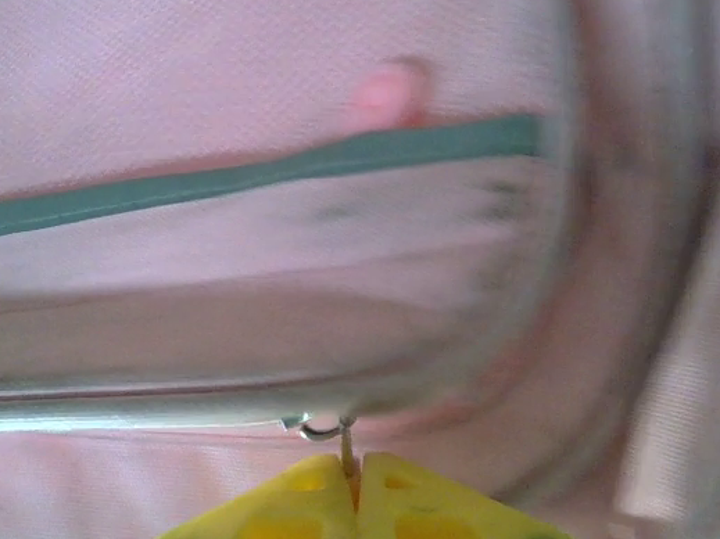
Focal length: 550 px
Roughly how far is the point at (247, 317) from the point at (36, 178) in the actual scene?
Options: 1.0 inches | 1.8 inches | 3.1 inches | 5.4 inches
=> 3.1 inches
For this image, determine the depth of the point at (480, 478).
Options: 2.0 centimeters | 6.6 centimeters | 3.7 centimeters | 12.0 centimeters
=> 12.0 centimeters
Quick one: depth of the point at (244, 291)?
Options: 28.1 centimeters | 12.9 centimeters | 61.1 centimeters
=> 12.9 centimeters
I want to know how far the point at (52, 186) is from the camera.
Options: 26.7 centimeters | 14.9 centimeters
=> 14.9 centimeters
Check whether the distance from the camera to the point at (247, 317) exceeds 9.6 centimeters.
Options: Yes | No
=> Yes
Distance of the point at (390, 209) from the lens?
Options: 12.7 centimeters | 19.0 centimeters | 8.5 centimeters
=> 12.7 centimeters
